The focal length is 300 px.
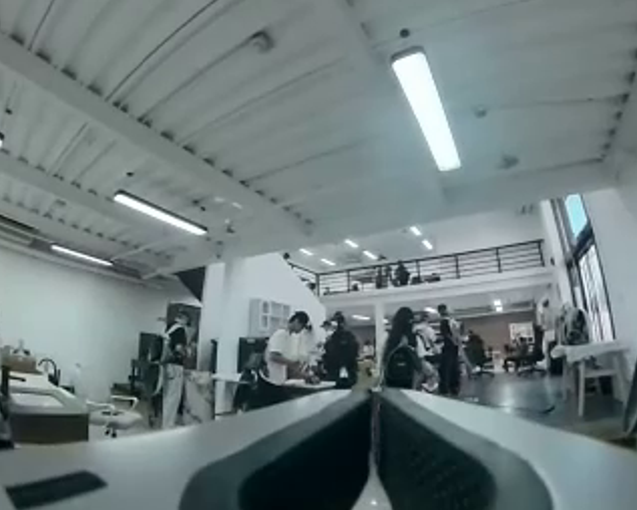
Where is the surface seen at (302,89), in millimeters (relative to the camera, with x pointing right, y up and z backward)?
(-139, 1143, -1956)

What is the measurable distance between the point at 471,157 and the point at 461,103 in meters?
0.760

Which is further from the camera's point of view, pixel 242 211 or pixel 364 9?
pixel 242 211

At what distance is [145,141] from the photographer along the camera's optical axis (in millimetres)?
2364

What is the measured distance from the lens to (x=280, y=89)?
196.7cm

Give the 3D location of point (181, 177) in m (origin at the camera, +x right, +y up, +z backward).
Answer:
(-1.473, 0.806, -3.136)

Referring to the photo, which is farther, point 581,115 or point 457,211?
point 457,211

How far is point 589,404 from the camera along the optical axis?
92.65 inches

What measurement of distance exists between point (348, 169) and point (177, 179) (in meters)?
1.833

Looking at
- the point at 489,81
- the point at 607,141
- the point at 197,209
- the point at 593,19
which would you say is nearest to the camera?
the point at 593,19

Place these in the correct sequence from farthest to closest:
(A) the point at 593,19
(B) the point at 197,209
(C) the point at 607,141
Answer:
1. (B) the point at 197,209
2. (C) the point at 607,141
3. (A) the point at 593,19

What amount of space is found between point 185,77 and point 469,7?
6.037ft

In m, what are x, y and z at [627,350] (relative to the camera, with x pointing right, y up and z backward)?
(2.889, -0.975, -1.934)

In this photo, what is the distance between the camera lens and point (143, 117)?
2240 mm

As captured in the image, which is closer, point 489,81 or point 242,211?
point 489,81

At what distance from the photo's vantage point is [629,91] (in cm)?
140.1

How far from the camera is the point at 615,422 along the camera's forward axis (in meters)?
1.697

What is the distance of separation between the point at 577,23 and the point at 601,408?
137.20 inches

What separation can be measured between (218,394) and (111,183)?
10.198 ft

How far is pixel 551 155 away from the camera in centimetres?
234.6

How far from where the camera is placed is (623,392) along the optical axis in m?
1.996

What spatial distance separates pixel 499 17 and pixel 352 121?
1277mm

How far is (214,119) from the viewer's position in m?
2.276
